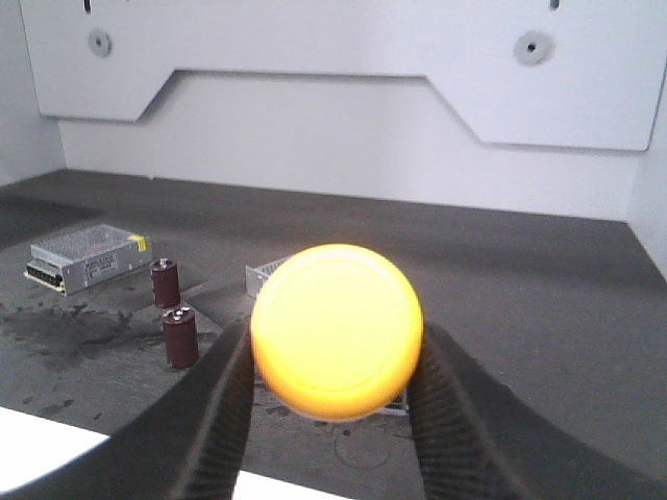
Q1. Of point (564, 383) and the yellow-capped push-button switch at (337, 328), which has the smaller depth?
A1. the yellow-capped push-button switch at (337, 328)

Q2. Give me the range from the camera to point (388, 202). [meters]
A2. 1.012 m

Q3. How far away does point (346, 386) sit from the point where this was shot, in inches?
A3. 4.2 in

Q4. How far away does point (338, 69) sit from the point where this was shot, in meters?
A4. 0.950 m

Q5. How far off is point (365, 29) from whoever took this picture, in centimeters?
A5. 91.0 cm

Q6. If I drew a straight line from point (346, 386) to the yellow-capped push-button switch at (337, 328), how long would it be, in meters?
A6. 0.012 m

